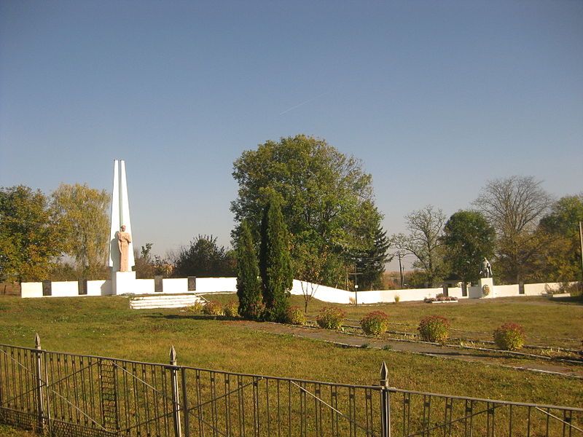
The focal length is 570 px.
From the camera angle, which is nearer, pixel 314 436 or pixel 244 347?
pixel 314 436

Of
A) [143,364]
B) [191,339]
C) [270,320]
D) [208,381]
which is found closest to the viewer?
[143,364]

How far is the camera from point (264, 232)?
22.8m

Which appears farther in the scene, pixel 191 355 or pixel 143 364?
pixel 191 355

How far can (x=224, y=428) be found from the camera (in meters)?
7.68

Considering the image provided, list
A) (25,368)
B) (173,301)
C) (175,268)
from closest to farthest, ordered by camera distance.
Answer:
1. (25,368)
2. (173,301)
3. (175,268)

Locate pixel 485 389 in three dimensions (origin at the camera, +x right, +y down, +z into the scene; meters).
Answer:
(3.18, 2.80, 9.27)

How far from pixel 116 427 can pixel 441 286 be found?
5428 cm

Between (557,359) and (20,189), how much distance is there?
1649 inches

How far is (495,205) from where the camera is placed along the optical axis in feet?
203

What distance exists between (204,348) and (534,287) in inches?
1922

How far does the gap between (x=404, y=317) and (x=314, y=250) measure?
18.3 metres

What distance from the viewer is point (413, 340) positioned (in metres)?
15.9

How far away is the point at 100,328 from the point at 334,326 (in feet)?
25.2

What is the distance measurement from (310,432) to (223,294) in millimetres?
30728

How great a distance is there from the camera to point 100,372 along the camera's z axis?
6.91 metres

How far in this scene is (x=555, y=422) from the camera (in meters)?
7.49

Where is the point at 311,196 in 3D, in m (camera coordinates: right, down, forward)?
(1.67, -1.86, 47.22)

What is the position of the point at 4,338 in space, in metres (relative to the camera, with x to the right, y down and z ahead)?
(-8.04, 3.35, 15.81)

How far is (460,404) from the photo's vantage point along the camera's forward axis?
8.29m

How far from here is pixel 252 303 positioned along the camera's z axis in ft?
72.9

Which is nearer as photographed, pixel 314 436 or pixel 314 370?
pixel 314 436

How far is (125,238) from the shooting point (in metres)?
38.8
